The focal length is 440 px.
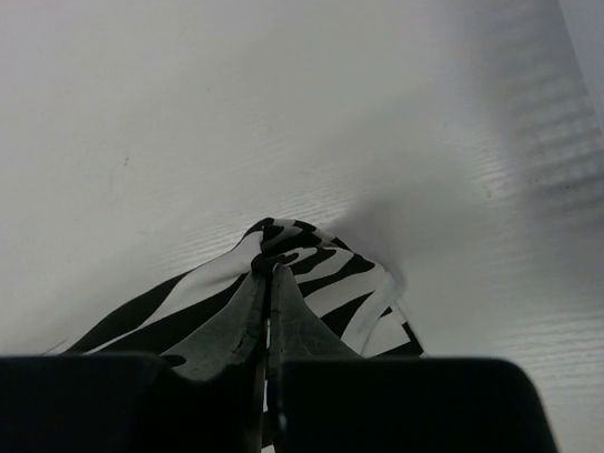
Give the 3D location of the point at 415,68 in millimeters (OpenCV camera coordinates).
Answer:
(63, -88, 239)

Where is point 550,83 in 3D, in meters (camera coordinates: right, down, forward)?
(0.127, -0.073, 0.220)

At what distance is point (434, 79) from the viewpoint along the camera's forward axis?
23.6 centimetres

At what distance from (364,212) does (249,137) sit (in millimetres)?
87

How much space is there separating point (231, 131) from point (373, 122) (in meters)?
0.090

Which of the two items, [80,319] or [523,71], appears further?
[80,319]

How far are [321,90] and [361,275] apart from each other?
111 mm

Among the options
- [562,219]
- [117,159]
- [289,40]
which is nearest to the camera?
[562,219]

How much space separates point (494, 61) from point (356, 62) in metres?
0.073

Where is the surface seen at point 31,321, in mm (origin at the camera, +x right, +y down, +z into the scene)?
(-212, 75, 329)

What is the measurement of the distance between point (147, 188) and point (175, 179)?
0.078ft

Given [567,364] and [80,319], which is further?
[80,319]

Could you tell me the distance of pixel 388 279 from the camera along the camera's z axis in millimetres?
245

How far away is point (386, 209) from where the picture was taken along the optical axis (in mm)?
246

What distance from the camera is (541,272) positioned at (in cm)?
22.4

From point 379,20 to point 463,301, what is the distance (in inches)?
6.47

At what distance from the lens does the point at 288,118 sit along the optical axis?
0.262 meters

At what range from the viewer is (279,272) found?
135 millimetres

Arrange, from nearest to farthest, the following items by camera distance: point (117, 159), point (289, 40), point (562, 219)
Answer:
point (562, 219)
point (289, 40)
point (117, 159)

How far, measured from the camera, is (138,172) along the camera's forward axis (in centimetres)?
29.6

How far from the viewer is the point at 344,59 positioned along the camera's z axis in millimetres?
251

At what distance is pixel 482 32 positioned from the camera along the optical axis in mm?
228

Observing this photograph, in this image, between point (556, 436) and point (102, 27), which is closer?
point (556, 436)
